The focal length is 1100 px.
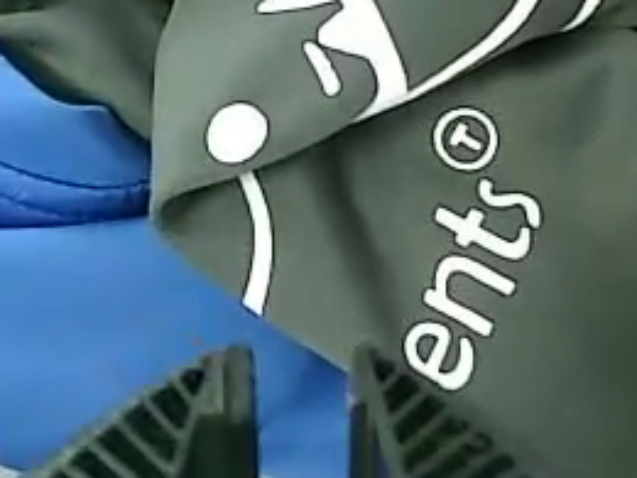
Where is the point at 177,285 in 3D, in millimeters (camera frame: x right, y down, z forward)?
(-26, 9, 204)

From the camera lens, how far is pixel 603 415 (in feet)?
0.669

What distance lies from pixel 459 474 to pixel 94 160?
0.385 ft

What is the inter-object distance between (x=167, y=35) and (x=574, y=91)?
0.078 metres

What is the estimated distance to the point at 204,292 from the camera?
0.205m

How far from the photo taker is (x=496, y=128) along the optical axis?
212mm

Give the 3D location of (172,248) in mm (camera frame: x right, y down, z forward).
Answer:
(-25, 2, 193)

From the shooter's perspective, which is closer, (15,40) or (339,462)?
(15,40)

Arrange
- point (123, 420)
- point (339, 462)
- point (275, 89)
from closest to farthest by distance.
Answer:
point (123, 420) < point (275, 89) < point (339, 462)

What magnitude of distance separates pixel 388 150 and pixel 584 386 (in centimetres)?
5.7

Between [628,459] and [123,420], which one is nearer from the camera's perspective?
[123,420]

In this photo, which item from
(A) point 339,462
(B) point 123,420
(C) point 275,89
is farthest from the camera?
(A) point 339,462

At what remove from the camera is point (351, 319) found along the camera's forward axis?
19.7 cm

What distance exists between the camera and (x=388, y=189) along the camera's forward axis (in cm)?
20.8

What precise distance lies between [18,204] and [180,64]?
0.040 metres

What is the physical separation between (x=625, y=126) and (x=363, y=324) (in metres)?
0.064

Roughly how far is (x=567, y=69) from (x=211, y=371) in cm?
11.3

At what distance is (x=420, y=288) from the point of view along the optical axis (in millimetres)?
203

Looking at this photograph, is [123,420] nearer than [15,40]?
Yes

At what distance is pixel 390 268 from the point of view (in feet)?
0.666

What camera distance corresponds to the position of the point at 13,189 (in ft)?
0.668

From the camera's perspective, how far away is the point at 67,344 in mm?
203

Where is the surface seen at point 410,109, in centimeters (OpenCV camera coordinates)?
(1.8, -2.5, 21.2)
